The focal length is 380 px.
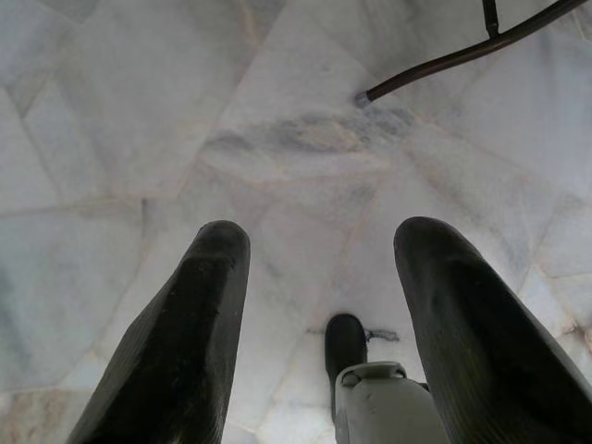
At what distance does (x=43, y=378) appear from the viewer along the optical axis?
24.12 inches

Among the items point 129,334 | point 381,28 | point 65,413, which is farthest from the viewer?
point 381,28

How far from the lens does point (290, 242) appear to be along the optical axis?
25.03 inches

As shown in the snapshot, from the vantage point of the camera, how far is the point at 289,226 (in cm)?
63.9

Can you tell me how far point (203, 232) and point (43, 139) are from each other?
73.4 centimetres

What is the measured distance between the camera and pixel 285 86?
669mm

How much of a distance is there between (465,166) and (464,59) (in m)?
0.186

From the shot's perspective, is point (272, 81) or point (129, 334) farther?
point (272, 81)

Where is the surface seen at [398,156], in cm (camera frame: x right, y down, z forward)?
(17.4, -11.4, 65.3)

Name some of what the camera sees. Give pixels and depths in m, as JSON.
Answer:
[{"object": "thin dark table leg", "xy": [453, 60], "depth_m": 0.545}, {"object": "pale marble tiled floor", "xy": [140, 139], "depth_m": 0.662}]

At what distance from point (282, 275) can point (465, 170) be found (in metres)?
0.366

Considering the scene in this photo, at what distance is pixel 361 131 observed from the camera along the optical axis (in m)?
0.659

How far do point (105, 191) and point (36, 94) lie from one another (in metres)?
0.232

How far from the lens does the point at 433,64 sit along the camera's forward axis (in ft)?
1.835

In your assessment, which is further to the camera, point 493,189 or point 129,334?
point 493,189

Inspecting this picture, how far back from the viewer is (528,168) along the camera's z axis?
2.143 ft

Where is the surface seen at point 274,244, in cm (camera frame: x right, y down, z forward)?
(-4.2, 3.8, 63.6)

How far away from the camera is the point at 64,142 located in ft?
2.176
